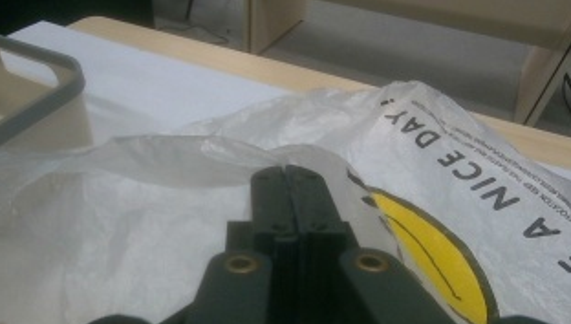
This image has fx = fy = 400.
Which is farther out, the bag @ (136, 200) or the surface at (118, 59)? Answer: the surface at (118, 59)
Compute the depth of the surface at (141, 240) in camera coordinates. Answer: 29.5 centimetres
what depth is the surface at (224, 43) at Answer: 203.2 centimetres
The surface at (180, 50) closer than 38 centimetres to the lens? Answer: no
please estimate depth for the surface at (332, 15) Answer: 244.8 centimetres
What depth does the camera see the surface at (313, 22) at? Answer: 235.7 centimetres
